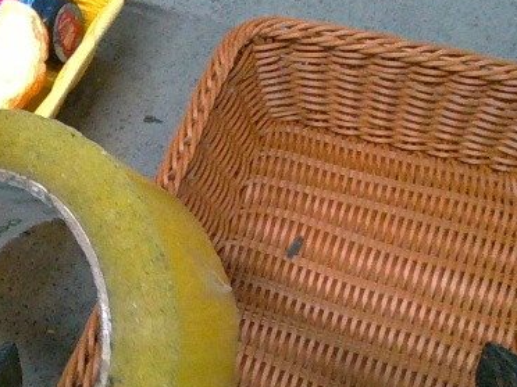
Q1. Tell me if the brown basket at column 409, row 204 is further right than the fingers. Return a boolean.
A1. True

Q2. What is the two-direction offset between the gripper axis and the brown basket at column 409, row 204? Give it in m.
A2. right: 0.121 and down: 0.082

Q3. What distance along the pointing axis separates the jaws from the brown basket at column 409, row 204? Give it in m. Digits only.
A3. 0.221

